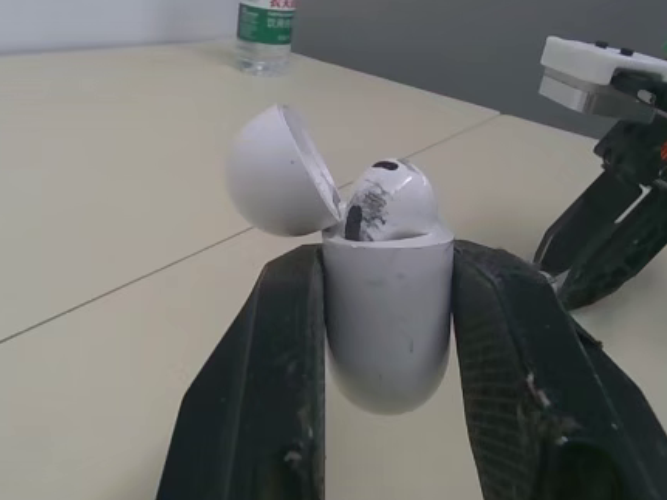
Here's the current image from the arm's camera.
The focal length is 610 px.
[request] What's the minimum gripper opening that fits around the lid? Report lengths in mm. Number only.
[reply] 15
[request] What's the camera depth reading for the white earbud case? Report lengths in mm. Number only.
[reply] 87
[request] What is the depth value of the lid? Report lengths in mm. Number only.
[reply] 89
